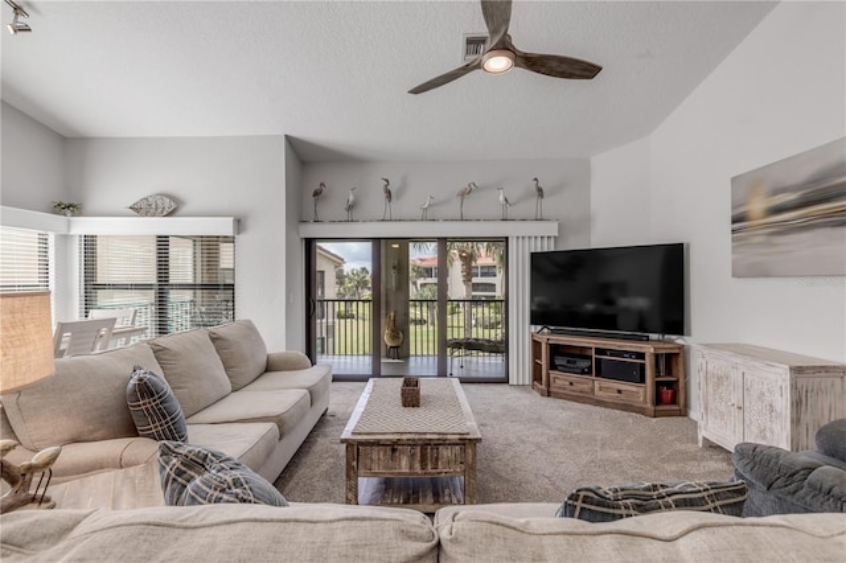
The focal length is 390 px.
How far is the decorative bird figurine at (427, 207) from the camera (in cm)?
494.1
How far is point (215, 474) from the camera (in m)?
0.918
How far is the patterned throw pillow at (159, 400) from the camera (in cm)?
177.4
